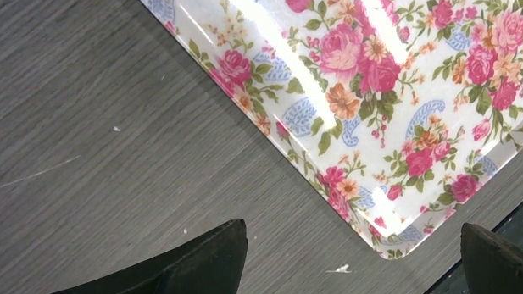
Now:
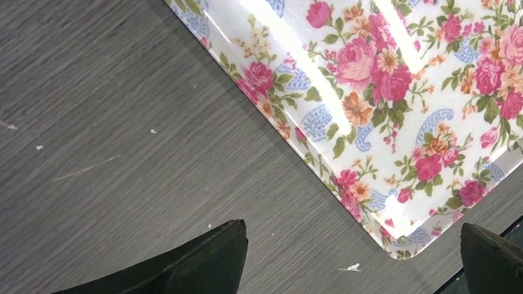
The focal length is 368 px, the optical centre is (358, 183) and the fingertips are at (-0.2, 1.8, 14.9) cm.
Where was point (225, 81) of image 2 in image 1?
[196, 71]
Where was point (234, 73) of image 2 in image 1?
[206, 63]
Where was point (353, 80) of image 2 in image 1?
[338, 70]
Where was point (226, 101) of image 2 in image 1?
[199, 94]
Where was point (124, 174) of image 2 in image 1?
[84, 177]
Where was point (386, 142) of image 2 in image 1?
[374, 136]
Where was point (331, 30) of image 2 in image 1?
[314, 14]
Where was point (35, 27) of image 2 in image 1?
out of view
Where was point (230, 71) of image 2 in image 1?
[201, 61]
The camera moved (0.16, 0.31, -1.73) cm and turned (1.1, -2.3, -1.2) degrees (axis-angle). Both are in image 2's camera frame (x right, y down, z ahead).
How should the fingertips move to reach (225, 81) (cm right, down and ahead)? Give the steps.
In image 1: (196, 71)
Lens distortion: small
Without the rotation = (196, 71) rotated by (-1.1, 2.3, 1.2) degrees = (216, 77)
Shift in x = 216 - 225 = -9 px, too small to triangulate
Depth by eye ≈ 21.8 cm
Right of the camera = (x - centre x) * depth / focal length = (225 - 358) * 21.8 / 368 = -7.9 cm
Down from the camera = (y - centre y) * depth / focal length = (81 - 183) * 21.8 / 368 = -6.0 cm
From the fingertips = (right, down, depth) - fingertips = (-7.9, -6.0, 21.8) - (-0.2, 1.8, 14.9) = (-7.7, -7.8, 6.9) cm
Between the fingers? no
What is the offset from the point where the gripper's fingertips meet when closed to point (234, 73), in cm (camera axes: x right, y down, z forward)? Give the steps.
In image 1: (206, 63)
Lens distortion: small
Without the rotation = (206, 63) rotated by (-1.1, 2.3, 1.2) degrees = (226, 70)
Shift in x = 226 - 234 = -8 px, too small to triangulate
Depth by eye ≈ 20.4 cm
Right of the camera = (x - centre x) * depth / focal length = (234 - 358) * 20.4 / 368 = -6.9 cm
Down from the camera = (y - centre y) * depth / focal length = (73 - 183) * 20.4 / 368 = -6.1 cm
From the fingertips = (right, down, depth) - fingertips = (-6.9, -6.1, 20.4) - (-0.2, 1.8, 14.9) = (-6.7, -7.9, 5.5) cm
Between the fingers? no
